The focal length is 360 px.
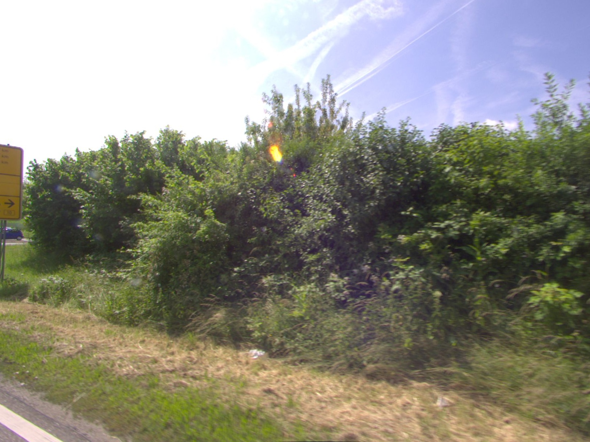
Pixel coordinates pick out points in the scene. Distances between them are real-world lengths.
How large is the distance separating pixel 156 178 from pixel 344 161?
7.53 meters

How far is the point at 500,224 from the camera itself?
5.11 m

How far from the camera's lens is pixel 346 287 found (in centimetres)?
621

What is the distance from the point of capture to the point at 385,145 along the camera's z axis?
6.79 m

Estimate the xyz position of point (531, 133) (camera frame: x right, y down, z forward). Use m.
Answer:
(3.69, -1.31, 5.45)

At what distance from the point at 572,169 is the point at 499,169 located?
1073 mm

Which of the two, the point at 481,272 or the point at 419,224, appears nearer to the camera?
the point at 481,272

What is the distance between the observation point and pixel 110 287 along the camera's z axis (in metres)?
9.20

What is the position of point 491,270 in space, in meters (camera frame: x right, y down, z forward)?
(2.84, 0.68, 5.05)

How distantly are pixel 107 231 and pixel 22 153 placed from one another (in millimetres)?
4176

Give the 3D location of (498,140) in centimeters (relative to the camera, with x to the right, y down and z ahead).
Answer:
(386, -148, 666)

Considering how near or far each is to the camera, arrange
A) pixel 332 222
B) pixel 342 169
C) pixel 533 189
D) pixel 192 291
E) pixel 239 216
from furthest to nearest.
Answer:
pixel 239 216, pixel 192 291, pixel 342 169, pixel 332 222, pixel 533 189

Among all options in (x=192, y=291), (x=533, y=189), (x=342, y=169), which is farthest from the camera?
(x=192, y=291)

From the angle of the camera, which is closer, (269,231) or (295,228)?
(295,228)

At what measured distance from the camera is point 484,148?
219 inches

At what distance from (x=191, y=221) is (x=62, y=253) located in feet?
43.4

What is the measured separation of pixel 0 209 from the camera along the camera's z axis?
1316cm

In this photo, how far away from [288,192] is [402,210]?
8.95 ft

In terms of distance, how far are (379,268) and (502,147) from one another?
2.84 meters

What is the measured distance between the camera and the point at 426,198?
654cm

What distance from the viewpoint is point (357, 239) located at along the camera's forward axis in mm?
6386

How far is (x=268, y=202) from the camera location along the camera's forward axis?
7529 millimetres
